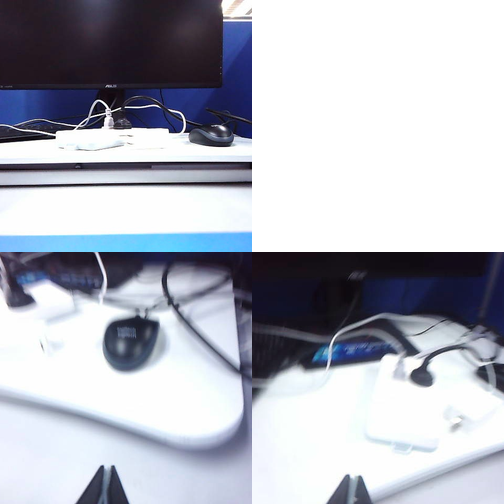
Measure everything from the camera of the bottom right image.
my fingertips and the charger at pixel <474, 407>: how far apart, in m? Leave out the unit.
0.313
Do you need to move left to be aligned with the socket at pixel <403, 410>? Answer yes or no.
no
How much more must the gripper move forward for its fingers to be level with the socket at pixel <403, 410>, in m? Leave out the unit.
0.215
